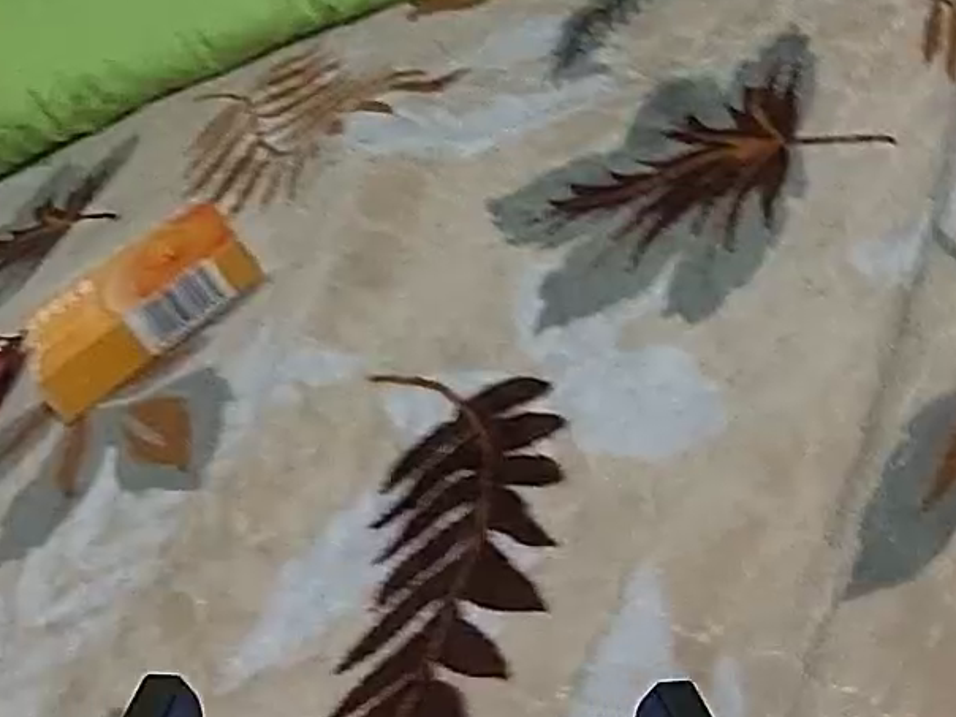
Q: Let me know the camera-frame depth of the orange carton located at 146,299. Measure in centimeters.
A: 38.3 cm
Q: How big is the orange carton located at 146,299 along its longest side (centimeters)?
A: 10.1 cm
